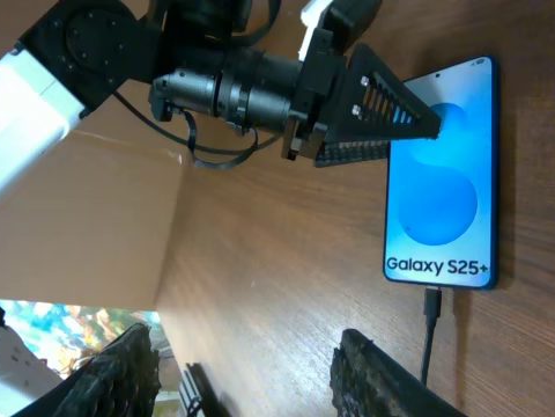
- Quick one: depth of the spot at pixel x=44, y=290? Use centimeters. Leave out the unit.
= 80.0
- Give the depth of the spot at pixel x=53, y=185 relative to the camera. Use centimeters. Leave out the unit.
= 77.9
- What distance separates the spot at pixel x=241, y=400 from the camera? Use centimeters. Leave out the unit.
= 48.4
- For this photo, is the spot at pixel x=338, y=282 or the spot at pixel x=128, y=307 closer to the camera?
= spot at pixel x=338, y=282
- please estimate depth for the spot at pixel x=74, y=133
Use centimeters. Leave out the unit.
= 78.4
